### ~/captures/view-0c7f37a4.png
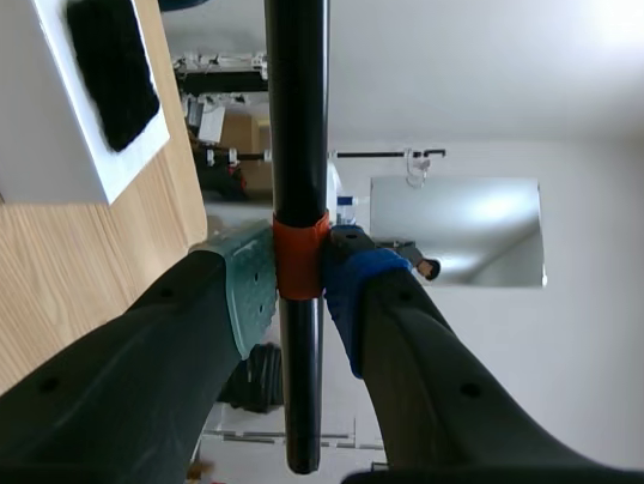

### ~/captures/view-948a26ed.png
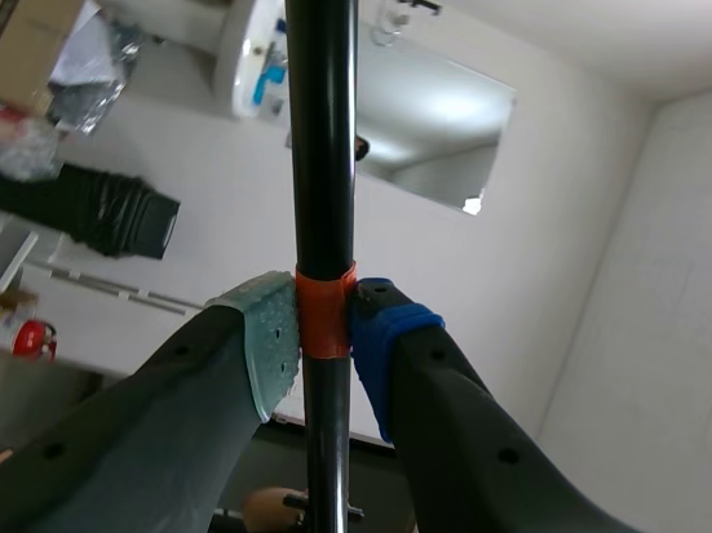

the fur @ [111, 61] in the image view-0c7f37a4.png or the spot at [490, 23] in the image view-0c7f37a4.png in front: the fur @ [111, 61] in the image view-0c7f37a4.png
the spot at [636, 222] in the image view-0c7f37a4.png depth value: 2.38 m
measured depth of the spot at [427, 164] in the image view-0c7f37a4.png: 2.57 m
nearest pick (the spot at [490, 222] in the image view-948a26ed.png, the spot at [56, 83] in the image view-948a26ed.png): the spot at [56, 83] in the image view-948a26ed.png
